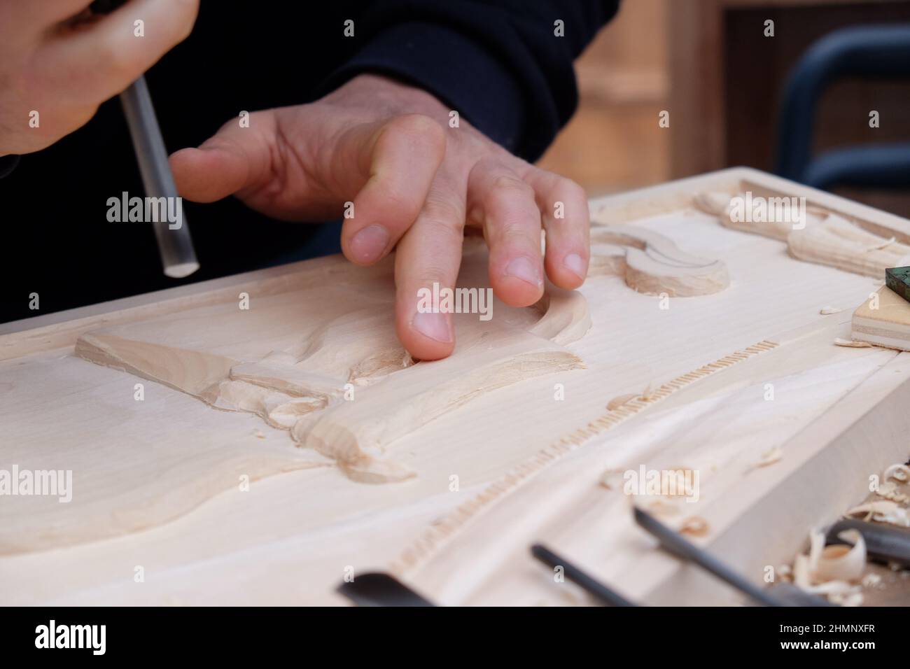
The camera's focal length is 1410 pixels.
Seen from the camera, the carving tool @ <722, 569> lies at a depth of 22.0 inches.
